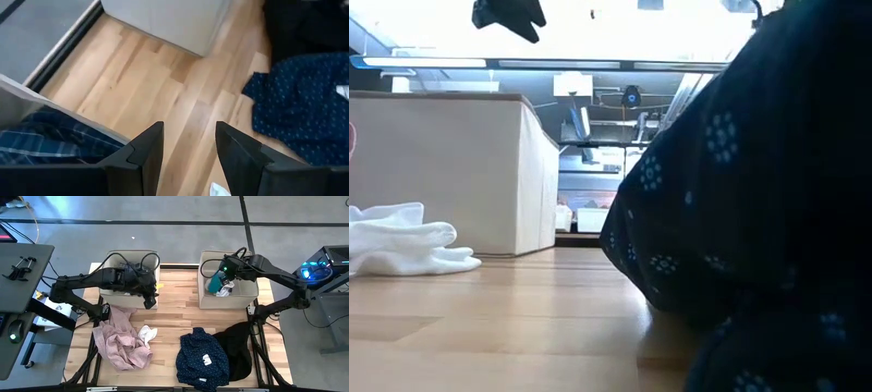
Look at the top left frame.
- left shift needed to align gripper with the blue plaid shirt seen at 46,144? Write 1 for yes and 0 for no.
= 1
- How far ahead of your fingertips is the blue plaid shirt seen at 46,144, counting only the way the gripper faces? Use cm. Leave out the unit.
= 14.1
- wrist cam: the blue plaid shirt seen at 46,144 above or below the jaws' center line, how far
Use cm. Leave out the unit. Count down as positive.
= 10.8
